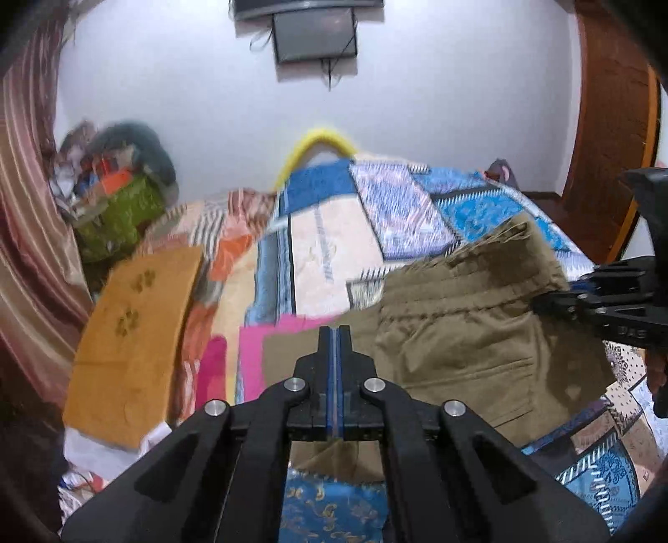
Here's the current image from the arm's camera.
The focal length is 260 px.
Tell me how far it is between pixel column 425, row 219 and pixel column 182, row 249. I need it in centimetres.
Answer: The distance is about 60.8 cm.
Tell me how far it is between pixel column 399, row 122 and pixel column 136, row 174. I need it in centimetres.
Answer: The distance is about 148.4 cm.
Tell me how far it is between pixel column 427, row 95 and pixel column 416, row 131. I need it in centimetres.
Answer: The distance is about 24.1 cm.
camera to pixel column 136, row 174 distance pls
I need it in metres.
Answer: 1.004 m or so.
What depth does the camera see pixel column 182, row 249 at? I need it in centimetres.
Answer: 59.9 cm, roughly.
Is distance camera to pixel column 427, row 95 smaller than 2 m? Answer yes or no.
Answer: Yes.
